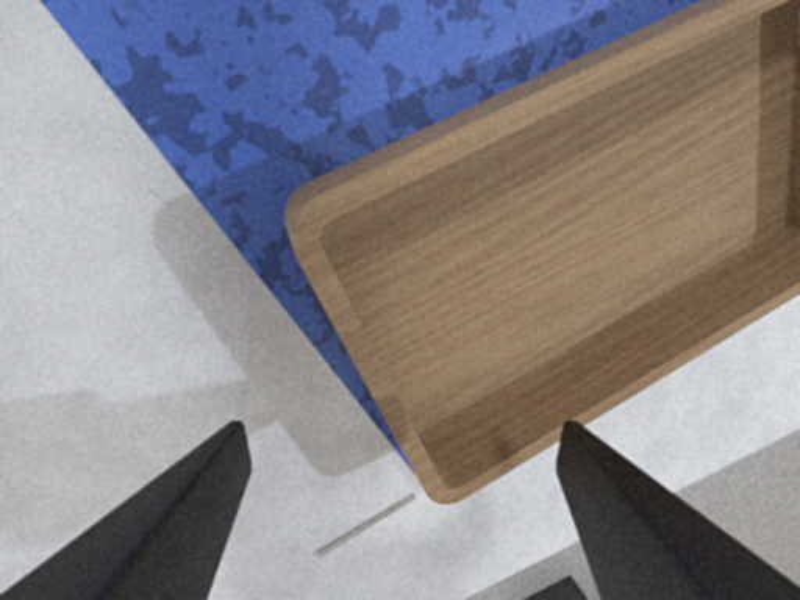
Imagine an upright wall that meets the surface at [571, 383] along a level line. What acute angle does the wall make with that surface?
about 0 deg

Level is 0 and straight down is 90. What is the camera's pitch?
about 63 deg

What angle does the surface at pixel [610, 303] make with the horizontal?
about 0 deg

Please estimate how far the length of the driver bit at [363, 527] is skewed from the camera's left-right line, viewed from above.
about 23 deg

